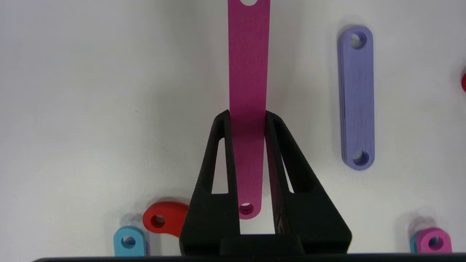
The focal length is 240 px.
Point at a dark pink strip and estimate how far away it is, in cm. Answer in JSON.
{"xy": [249, 72], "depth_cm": 10.8}
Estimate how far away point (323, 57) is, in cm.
14.6
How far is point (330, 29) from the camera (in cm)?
14.3
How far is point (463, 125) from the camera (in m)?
0.15
